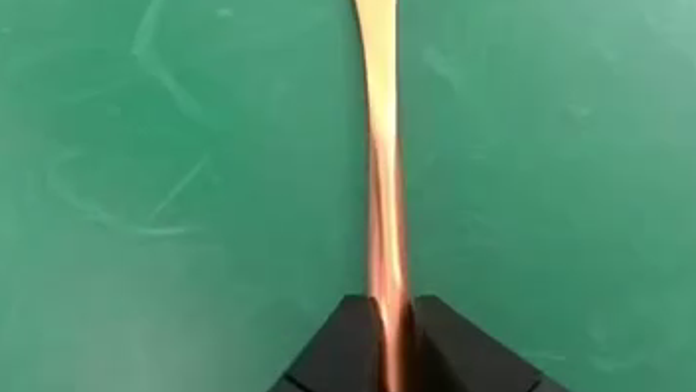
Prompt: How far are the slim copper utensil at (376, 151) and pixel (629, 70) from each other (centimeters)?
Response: 5.0

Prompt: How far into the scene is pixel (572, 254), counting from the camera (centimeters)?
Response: 10.8

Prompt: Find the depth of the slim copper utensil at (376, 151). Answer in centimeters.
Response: 11.3

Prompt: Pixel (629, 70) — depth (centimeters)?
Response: 12.0

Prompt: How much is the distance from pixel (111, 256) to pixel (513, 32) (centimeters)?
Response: 8.3

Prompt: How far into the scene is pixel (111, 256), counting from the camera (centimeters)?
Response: 10.5

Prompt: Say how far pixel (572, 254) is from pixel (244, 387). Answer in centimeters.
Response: 5.8

